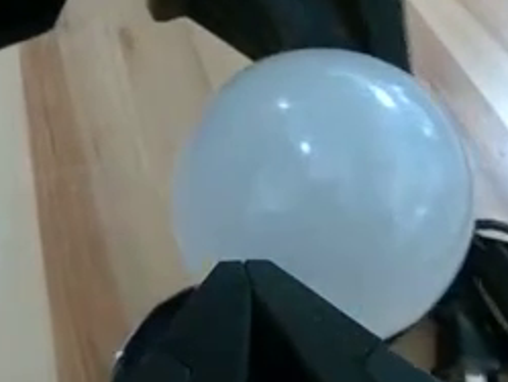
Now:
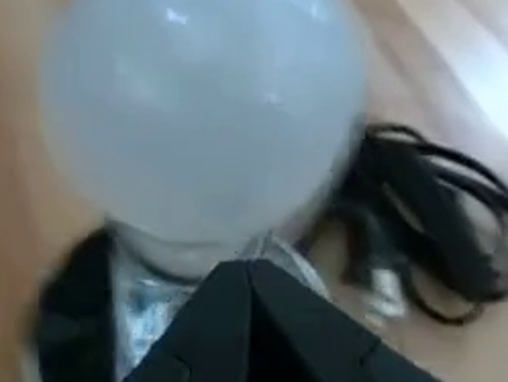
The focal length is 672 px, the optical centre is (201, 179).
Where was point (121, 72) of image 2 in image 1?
[239, 181]
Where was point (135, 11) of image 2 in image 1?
[254, 124]
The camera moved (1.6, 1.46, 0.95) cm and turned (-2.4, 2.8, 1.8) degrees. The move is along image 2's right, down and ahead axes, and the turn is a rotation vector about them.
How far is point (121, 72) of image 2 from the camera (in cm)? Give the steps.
In image 1: (239, 181)
Lens distortion: small
With the camera's turn undone = (239, 181) rotated by (2.4, -2.8, -1.8) degrees = (206, 152)
Disparity in x = 206 - 121 = 85 px
Pixels from centre = 206 - 201 = 5 px
Depth = (focal length * move right - pixels from centre * move ahead) / disparity = (672 * 1.6 - 5 * 0.95) / 85 = (1075.2 - 4.75) / 85 = 1070.45 / 85 = 12.6 cm
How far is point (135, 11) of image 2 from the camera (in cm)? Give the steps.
In image 1: (254, 124)
Lens distortion: small
With the camera's turn undone = (254, 124) rotated by (2.4, -2.8, -1.8) degrees = (219, 95)
Disparity in x = 219 - 135 = 84 px
Pixels from centre = 219 - 201 = 18 px
Depth = (focal length * move right - pixels from centre * move ahead) / disparity = (672 * 1.6 - 18 * 0.95) / 84 = (1075.2 - 17.1) / 84 = 1058.1 / 84 = 12.6 cm
